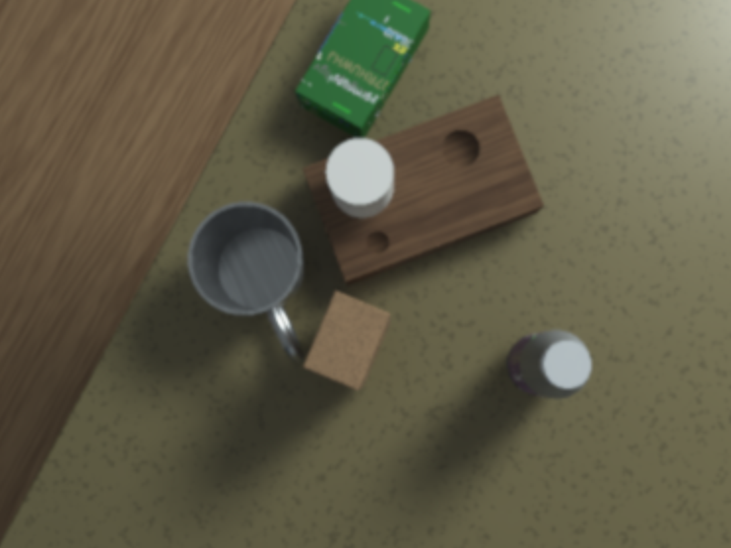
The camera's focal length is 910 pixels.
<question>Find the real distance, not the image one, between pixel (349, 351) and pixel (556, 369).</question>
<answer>around 13.2 cm</answer>
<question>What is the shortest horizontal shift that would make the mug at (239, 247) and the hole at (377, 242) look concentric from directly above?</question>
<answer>around 9.4 cm</answer>
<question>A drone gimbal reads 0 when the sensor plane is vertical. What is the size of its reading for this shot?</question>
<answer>around 84°</answer>
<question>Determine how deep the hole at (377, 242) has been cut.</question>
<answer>around 0.6 cm</answer>
